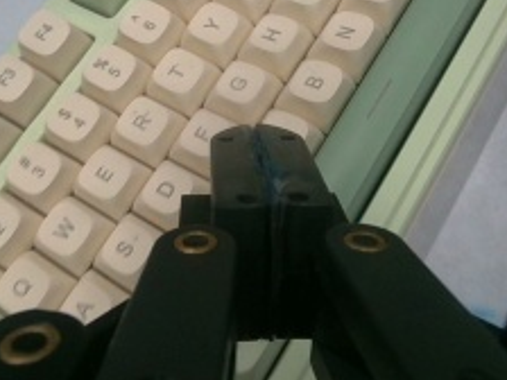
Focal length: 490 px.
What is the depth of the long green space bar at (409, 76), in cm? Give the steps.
Physical size ~ 1.8 cm
Edge pixels: (376, 56), (430, 89)
Apparent size = sqrt((430 - 376)**2 + (89 - 56)**2) = 63 px
Depth = focal length * physical size / apparent size = 490 * 1.8 / 63 = 14.0 cm
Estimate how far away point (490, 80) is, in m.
0.144
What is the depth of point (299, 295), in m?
0.087
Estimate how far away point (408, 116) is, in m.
0.133
